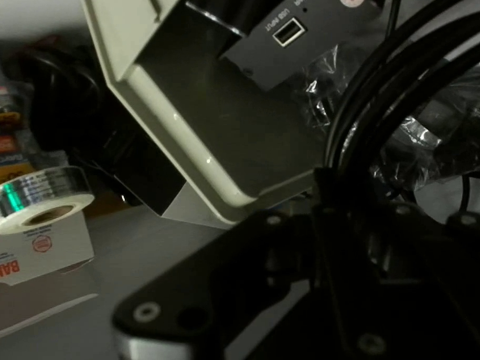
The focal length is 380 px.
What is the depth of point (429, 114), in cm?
26.8
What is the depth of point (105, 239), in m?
0.364
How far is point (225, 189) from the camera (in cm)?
20.3
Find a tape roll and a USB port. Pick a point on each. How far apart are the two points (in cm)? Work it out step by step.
Tape roll: at (40, 197), depth ≈ 24.4 cm
USB port: at (289, 31), depth ≈ 16.9 cm
Difference across the image ≈ 17.3 cm
Depth difference = 24.4 - 16.9 = 7.5 cm
Total distance = sqrt(difference across the image^2 + depth difference^2) = sqrt(17.3^2 + 7.5^2) = 18.9 cm
